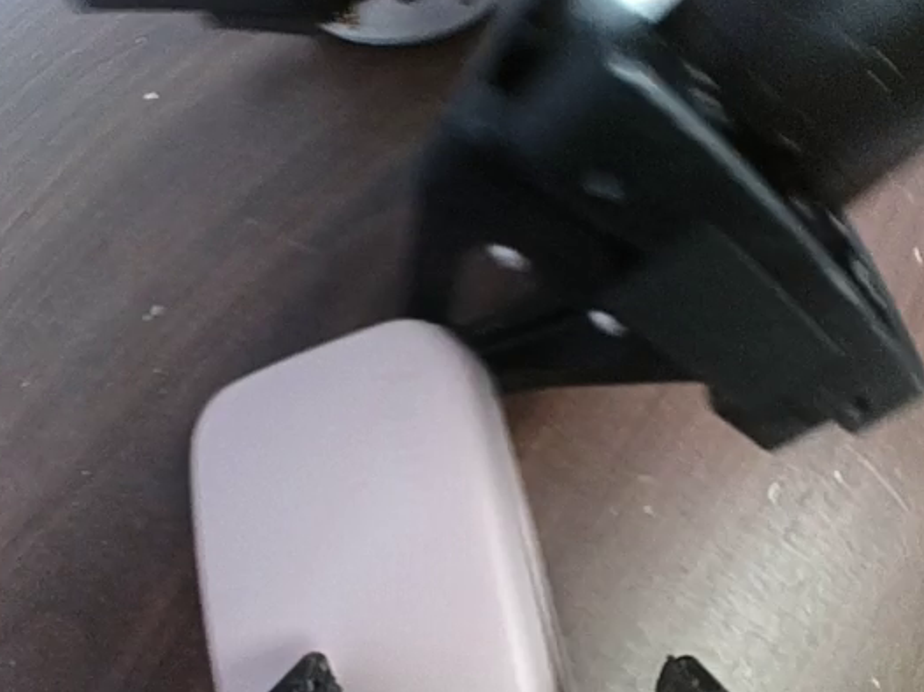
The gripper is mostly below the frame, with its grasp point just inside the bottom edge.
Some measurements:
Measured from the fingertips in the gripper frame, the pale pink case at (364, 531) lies 1 inch left, 1 inch up and 1 inch forward.
